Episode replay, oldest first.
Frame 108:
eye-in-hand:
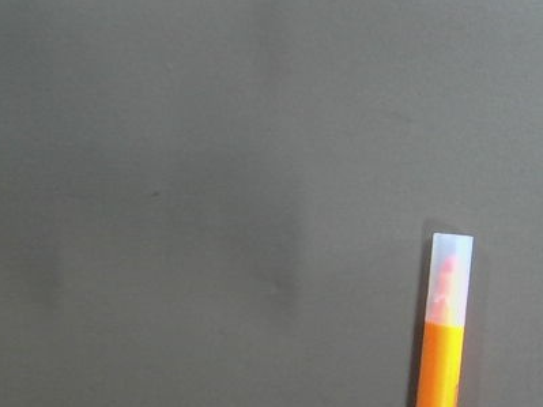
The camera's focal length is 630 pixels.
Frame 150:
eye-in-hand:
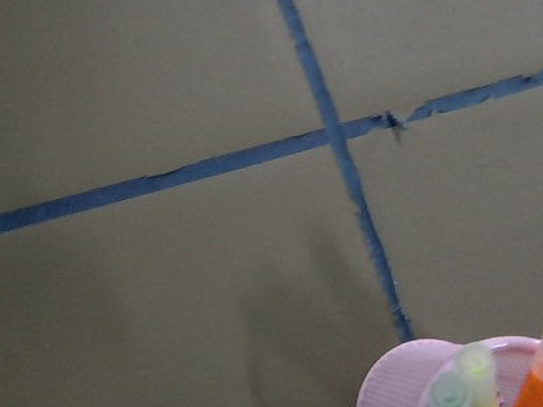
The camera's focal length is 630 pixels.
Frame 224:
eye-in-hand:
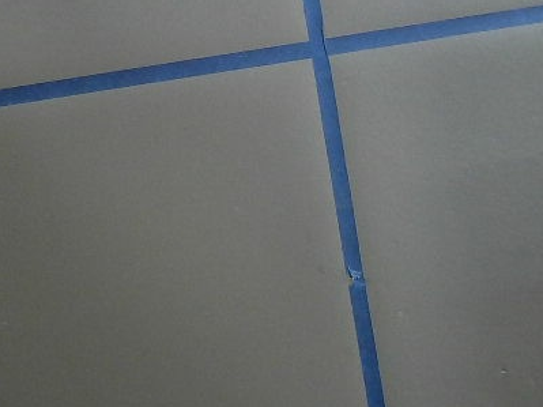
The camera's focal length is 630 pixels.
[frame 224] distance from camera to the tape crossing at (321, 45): 368 mm.
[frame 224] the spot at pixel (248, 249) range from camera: 368 mm.
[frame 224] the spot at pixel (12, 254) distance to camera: 369 mm.
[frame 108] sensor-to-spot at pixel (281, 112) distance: 267 mm.
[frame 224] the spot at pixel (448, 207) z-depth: 368 mm.
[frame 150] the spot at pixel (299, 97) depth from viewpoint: 365 mm.
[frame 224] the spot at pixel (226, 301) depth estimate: 368 mm.
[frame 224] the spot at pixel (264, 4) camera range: 368 mm.
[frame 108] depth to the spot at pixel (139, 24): 272 mm.
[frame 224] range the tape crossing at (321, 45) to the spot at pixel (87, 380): 236 mm.
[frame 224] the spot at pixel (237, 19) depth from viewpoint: 368 mm.
